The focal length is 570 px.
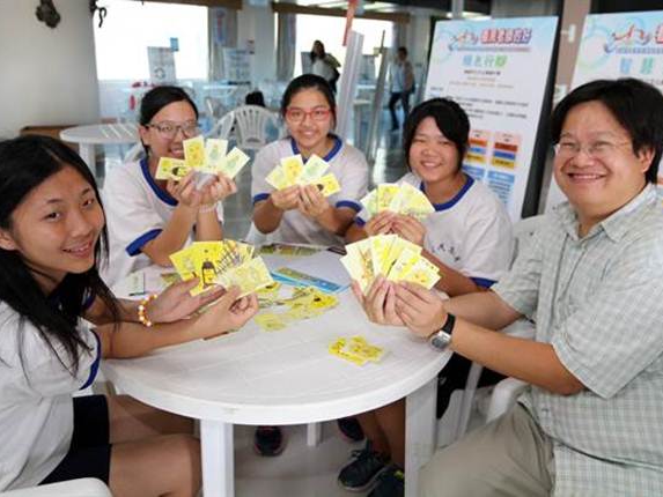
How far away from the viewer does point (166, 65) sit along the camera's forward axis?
724 centimetres

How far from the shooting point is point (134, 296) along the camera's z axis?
5.58 feet

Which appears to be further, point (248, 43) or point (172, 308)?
point (248, 43)

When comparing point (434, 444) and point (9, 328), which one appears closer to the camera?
point (9, 328)

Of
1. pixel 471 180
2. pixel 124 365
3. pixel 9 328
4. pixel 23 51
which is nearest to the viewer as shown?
pixel 9 328

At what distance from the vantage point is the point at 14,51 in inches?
245

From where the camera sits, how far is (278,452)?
83.9 inches

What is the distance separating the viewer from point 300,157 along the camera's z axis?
6.67 ft

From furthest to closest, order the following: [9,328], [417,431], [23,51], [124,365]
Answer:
[23,51] → [417,431] → [124,365] → [9,328]

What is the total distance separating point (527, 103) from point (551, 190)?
48 centimetres

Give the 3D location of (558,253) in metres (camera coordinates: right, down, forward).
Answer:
(0.57, 0.01, 1.45)

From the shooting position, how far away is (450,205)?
1.98 metres

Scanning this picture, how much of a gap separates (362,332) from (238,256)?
0.37 meters

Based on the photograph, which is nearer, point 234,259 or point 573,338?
point 573,338

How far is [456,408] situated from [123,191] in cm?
137

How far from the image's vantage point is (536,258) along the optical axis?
5.13 feet

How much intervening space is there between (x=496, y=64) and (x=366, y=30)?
13.9 metres

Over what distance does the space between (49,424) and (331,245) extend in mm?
1341

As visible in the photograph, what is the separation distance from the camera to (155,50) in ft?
23.6

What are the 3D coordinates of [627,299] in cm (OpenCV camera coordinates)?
(59, 10, 114)

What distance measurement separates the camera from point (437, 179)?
1.98 metres

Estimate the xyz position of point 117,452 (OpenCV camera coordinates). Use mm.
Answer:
(-505, 482, 1349)

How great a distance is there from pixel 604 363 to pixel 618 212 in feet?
1.12
